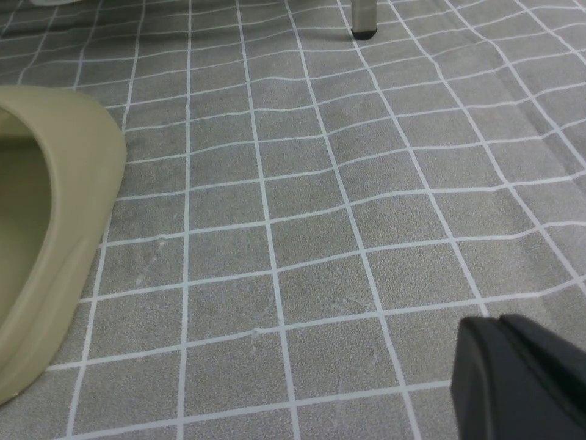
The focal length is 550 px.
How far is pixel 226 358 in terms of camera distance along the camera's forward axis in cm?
25.8

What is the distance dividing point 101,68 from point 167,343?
0.30m

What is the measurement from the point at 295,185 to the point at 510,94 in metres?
0.17

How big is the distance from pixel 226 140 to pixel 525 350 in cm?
31.3

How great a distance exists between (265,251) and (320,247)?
30 millimetres

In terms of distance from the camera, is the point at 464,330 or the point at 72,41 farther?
the point at 72,41

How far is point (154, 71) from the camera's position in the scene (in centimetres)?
46.6

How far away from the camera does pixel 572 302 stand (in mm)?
265

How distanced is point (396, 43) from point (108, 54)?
0.25 metres

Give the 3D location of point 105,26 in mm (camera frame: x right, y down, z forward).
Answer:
(-184, -189, 541)

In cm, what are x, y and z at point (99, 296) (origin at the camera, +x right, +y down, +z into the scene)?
(-10.4, 4.1, 29.3)

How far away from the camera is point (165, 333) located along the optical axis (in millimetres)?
271

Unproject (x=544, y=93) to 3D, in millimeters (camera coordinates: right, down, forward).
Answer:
(173, -87, 391)

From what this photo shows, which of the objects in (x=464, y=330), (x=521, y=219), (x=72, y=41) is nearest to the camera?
(x=464, y=330)

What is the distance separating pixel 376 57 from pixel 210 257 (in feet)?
0.78

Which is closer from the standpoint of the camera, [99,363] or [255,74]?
[99,363]

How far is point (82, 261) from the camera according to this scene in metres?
0.29

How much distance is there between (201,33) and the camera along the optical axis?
50.9cm

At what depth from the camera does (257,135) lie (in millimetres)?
387

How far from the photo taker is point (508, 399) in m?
0.09

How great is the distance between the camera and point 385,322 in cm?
26.5

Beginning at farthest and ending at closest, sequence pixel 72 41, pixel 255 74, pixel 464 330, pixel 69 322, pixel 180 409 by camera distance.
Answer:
pixel 72 41, pixel 255 74, pixel 69 322, pixel 180 409, pixel 464 330

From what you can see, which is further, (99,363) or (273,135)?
(273,135)
